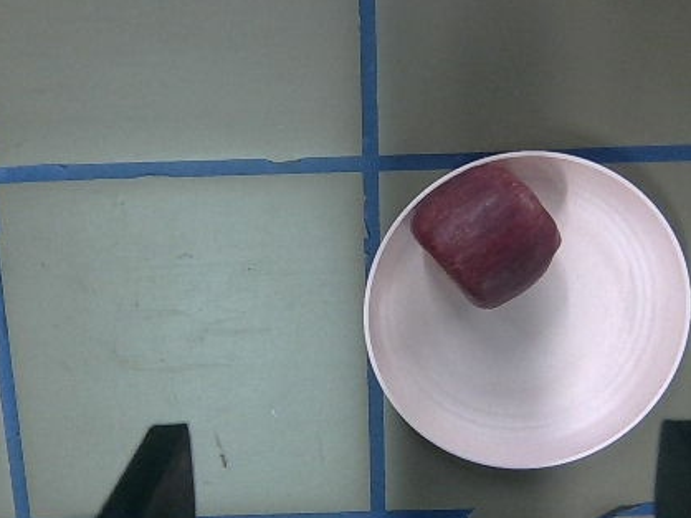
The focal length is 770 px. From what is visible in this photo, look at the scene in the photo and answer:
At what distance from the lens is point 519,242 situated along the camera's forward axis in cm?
40.5

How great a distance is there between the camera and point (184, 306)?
0.495m

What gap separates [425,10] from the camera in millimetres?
456

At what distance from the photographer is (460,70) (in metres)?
0.462

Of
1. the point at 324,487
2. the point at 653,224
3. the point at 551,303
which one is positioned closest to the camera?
the point at 653,224

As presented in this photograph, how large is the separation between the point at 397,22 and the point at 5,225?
0.271m

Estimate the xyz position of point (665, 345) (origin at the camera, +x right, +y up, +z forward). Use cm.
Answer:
(19.7, -5.3, 47.1)

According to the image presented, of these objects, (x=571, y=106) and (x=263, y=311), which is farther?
(x=263, y=311)

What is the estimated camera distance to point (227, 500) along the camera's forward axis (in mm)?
521

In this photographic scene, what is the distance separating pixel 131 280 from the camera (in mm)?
492

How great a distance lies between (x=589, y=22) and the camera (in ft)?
1.492

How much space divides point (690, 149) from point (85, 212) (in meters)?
0.375

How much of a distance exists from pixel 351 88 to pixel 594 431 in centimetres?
26.1

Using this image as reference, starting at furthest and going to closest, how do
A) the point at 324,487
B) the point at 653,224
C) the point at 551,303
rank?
1. the point at 324,487
2. the point at 551,303
3. the point at 653,224

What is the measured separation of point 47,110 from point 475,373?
12.22 inches

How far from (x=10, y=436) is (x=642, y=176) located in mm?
438

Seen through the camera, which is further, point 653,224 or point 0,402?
point 0,402

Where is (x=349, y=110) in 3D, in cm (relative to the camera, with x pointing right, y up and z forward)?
(0.3, 9.0, 46.8)

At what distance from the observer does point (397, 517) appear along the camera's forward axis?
0.520m

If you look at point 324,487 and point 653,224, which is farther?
point 324,487

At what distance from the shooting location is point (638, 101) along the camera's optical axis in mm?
463

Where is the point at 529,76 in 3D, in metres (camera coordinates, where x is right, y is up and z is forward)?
(0.111, 0.109, 0.462)
